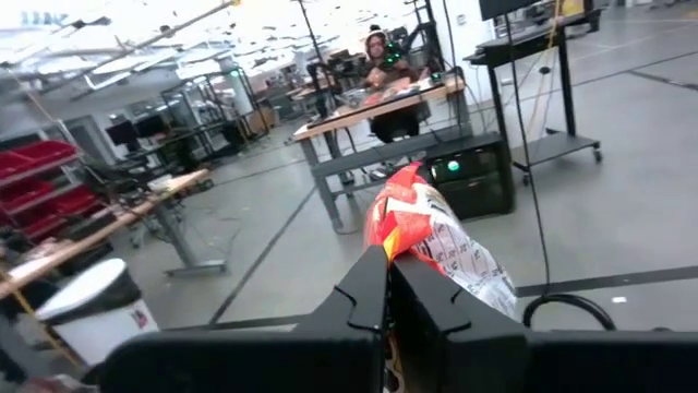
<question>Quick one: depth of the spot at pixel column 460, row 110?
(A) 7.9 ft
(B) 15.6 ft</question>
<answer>(A) 7.9 ft</answer>
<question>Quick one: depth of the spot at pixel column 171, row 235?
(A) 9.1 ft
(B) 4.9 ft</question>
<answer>(A) 9.1 ft</answer>
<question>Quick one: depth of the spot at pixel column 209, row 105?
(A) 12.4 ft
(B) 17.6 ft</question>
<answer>(B) 17.6 ft</answer>
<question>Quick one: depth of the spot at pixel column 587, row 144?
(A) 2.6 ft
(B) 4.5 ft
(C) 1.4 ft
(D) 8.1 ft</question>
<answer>(D) 8.1 ft</answer>
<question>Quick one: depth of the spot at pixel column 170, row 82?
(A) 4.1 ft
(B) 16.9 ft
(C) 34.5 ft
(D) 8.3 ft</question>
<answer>(B) 16.9 ft</answer>
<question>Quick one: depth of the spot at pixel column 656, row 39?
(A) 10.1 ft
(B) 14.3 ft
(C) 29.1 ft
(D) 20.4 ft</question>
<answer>(B) 14.3 ft</answer>
